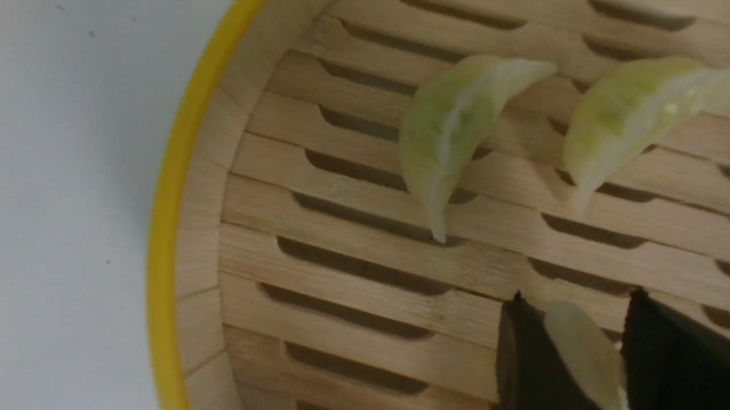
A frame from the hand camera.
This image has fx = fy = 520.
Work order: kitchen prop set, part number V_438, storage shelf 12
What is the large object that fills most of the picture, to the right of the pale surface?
A bamboo steamer basket
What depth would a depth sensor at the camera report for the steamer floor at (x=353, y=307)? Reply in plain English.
Around 15 cm.
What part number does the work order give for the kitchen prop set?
The part number is V_438.
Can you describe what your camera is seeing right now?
I'm looking down at a round bamboo steamer with a slatted floor and a yellow rim, set on a pale surface. Two green and white dumpling-shaped pieces lie on the slats near the top. At the lower right, dark gripper fingers are around another pale piece.
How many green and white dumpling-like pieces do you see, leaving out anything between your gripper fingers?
There are two of them.
